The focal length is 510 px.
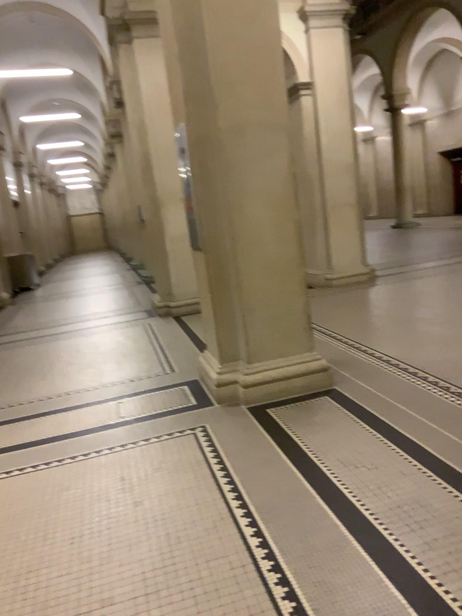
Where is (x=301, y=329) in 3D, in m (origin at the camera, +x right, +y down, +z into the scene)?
(0.54, 0.22, 3.90)

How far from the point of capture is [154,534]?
2350mm

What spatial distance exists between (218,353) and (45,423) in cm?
143

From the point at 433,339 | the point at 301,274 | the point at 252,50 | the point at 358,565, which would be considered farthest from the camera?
the point at 433,339

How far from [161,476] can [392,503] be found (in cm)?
125

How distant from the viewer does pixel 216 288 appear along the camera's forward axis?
3.94 m

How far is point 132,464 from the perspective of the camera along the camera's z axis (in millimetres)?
3070

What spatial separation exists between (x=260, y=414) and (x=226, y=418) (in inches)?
9.5

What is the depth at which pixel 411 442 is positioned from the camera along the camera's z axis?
2867mm

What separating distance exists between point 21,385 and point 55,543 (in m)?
2.86

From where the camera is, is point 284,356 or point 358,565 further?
point 284,356

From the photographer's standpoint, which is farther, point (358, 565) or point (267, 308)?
point (267, 308)

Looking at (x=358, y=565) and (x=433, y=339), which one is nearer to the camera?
(x=358, y=565)

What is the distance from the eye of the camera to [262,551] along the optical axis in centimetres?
214

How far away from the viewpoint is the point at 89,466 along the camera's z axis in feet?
10.2

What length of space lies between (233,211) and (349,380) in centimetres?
158

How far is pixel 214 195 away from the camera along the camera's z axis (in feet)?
12.1

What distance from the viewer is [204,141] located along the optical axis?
364 cm

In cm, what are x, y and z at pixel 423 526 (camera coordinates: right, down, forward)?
(81, 95, 215)

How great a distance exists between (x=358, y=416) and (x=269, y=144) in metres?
1.98

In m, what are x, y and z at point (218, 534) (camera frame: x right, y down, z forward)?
(-0.05, 1.04, 2.29)

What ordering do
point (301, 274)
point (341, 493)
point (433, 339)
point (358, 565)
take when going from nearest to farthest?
point (358, 565), point (341, 493), point (301, 274), point (433, 339)

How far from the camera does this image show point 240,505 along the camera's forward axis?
2.49 m
